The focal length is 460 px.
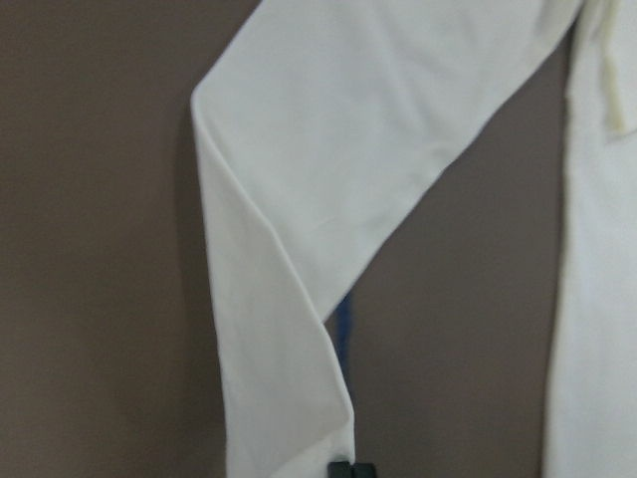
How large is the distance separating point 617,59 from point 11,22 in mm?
309

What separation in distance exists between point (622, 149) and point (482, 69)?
0.375 feet

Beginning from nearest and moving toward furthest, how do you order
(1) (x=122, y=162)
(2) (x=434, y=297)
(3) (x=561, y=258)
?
(1) (x=122, y=162) < (2) (x=434, y=297) < (3) (x=561, y=258)

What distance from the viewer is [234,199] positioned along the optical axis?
8.33 inches

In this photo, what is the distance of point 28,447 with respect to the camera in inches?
8.16

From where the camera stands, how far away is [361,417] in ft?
0.85

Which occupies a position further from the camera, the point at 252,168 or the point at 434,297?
the point at 434,297

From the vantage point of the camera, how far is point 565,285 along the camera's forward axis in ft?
0.95

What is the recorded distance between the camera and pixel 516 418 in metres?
0.29

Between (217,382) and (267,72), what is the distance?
15.1 centimetres

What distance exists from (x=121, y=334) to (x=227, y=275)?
0.05 m

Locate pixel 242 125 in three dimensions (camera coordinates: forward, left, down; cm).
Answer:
(21.1, 3.5, -5.3)

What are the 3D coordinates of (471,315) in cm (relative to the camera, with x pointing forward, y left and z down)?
(27.0, -8.9, 4.3)

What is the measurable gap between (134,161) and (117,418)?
0.12m

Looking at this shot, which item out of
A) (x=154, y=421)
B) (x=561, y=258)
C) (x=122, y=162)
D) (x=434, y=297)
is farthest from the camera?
(x=561, y=258)

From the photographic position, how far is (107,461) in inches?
8.65

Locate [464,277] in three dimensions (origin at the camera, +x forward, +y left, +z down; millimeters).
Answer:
(264, -83, 20)

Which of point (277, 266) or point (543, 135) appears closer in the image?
point (277, 266)

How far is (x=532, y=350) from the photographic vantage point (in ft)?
0.95

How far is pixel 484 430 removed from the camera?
0.29 metres

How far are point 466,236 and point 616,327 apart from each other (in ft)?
0.46

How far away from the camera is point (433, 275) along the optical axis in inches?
10.14
